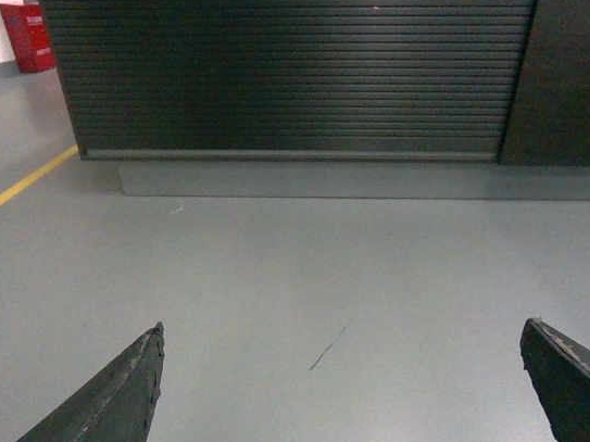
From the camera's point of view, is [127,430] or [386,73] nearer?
[127,430]

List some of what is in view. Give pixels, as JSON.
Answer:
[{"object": "smooth dark panel", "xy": [582, 68]}]

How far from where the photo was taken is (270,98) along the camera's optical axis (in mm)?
1263

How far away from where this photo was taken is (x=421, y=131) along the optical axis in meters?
1.290

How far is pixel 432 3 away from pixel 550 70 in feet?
1.240

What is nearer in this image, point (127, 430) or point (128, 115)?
point (127, 430)

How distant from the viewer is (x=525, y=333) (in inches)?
4.62

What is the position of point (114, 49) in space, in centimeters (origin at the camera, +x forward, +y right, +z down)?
(123.4, -50.2, -47.8)

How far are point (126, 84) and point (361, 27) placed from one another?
2.222 ft

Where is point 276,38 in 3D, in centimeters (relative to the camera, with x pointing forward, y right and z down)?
(119.0, -4.9, -49.0)

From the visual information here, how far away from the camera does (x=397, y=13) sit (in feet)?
3.780

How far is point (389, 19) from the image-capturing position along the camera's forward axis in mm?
1158

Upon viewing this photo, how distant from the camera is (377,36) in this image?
46.32 inches

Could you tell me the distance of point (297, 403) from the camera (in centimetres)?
77.1

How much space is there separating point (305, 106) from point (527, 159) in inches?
27.02

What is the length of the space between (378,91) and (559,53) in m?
0.484

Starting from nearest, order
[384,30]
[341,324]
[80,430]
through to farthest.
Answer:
[80,430] < [341,324] < [384,30]

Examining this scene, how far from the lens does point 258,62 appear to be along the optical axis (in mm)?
1220
